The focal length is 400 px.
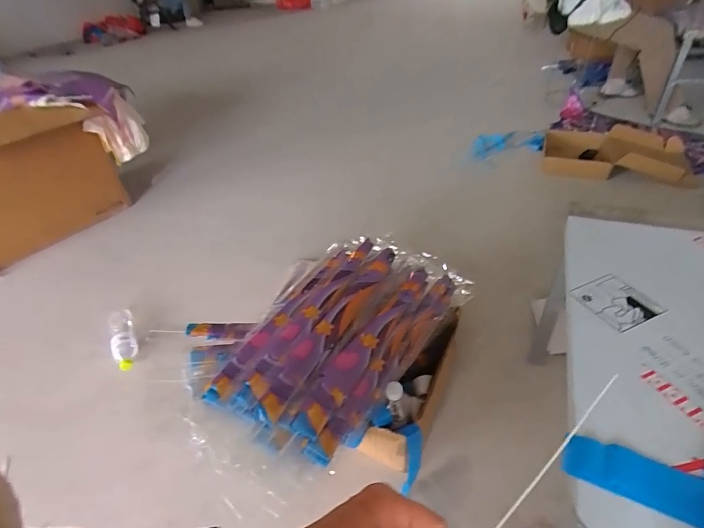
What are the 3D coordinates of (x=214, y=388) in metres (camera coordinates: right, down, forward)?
(-0.241, 0.220, 0.696)

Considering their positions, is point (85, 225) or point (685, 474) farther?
point (85, 225)

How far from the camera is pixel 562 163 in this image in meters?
1.73

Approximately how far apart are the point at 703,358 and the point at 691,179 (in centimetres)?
139.8

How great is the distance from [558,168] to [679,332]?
1460 millimetres

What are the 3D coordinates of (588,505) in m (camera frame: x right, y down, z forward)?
(0.228, 0.232, 0.381)

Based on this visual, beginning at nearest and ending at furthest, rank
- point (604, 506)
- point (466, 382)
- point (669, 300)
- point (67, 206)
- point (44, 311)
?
1. point (604, 506)
2. point (669, 300)
3. point (466, 382)
4. point (44, 311)
5. point (67, 206)

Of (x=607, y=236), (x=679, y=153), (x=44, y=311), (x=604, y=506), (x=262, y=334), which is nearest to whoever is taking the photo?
(x=604, y=506)

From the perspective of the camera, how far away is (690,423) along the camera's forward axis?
1.428 ft

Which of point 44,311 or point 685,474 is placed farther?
point 44,311

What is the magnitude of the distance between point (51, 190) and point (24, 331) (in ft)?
1.77

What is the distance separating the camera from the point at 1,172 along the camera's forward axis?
1347 mm

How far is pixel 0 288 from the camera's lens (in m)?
1.43

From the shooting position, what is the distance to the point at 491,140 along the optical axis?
1.85m

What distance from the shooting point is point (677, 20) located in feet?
6.36

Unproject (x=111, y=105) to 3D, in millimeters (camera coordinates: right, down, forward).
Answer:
(-959, -634, 1579)

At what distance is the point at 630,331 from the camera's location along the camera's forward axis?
1.765 feet

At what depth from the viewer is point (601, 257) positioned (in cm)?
64.0

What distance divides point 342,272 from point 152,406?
45.7 centimetres

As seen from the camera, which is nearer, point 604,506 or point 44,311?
point 604,506

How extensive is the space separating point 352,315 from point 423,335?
0.17m

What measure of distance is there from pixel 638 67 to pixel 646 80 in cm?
9.2

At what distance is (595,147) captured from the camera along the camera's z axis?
1.85m
